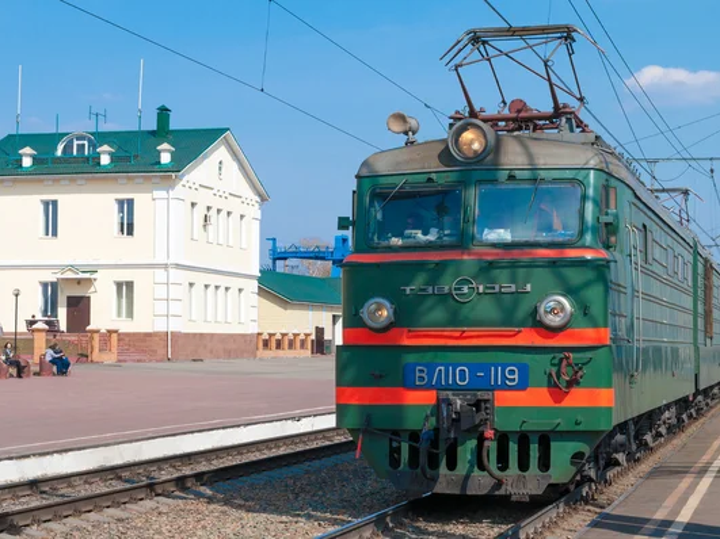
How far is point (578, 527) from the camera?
1042cm

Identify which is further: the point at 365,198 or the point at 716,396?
the point at 716,396

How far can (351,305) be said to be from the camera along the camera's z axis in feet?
34.8

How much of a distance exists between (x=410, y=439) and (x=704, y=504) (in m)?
3.28

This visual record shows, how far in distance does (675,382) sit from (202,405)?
509 inches

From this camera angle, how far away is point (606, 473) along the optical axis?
12.8 m

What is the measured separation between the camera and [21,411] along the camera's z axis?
22908 mm

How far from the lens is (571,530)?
10.2 meters

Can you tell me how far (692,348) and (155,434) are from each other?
882 cm

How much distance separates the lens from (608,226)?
34.3ft

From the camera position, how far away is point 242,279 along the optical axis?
184ft

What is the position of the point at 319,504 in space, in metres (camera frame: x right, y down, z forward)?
(-0.43, 2.50, 12.07)

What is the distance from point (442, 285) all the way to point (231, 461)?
690 cm

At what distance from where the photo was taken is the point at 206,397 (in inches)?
1108

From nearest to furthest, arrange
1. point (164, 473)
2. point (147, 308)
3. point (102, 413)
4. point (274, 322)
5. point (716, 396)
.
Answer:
point (164, 473), point (102, 413), point (716, 396), point (147, 308), point (274, 322)

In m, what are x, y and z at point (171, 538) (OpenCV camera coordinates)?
(-1.68, 2.40, 10.12)

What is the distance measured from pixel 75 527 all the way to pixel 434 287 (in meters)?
4.05

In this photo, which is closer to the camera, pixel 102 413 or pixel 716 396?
pixel 102 413

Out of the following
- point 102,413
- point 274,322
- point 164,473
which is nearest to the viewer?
point 164,473

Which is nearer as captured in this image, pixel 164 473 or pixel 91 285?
pixel 164 473

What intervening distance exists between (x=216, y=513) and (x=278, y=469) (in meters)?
3.60

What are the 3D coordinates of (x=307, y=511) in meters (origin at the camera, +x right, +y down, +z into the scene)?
(-0.54, 2.46, 11.54)

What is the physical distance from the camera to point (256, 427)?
19590 mm
